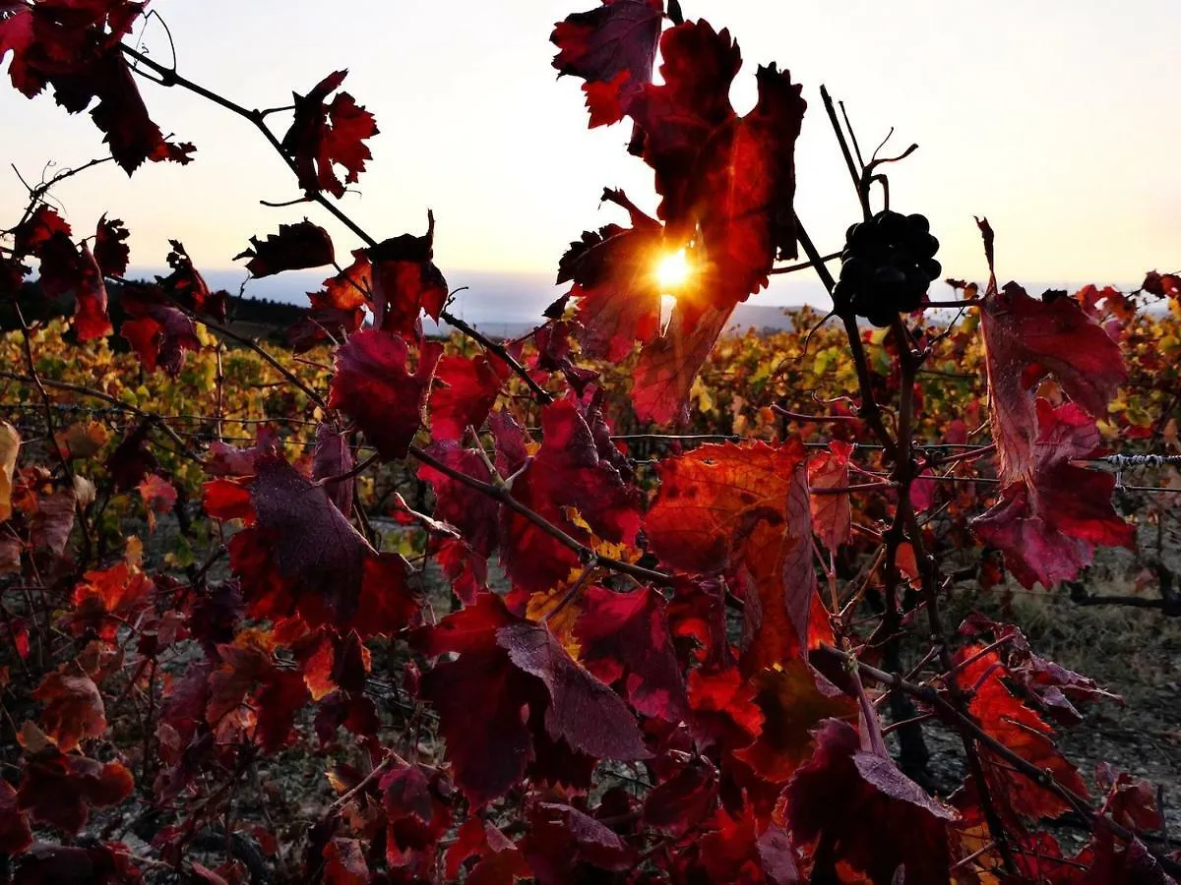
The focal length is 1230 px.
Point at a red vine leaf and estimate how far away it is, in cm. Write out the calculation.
Pixel: (722, 158)
Edge pixels: (690, 24), (754, 290)
Size in pixels = sqrt((754 - 690)^2 + (290 - 24)^2) = 274 px
True size ≈ 13.2 cm
Depth = focal length * true size / size in pixels = 1230 * 13.2 / 274 = 59.3 cm
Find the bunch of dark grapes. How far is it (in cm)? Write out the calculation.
Pixel: (887, 265)
Edge pixels: (857, 315), (917, 214)
Size in pixels = sqrt((917 - 857)^2 + (315 - 214)^2) = 117 px
True size ≈ 5.9 cm
Depth = focal length * true size / size in pixels = 1230 * 5.9 / 117 = 62.0 cm
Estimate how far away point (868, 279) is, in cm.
61.5
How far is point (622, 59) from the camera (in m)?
0.671
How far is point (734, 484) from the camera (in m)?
0.654
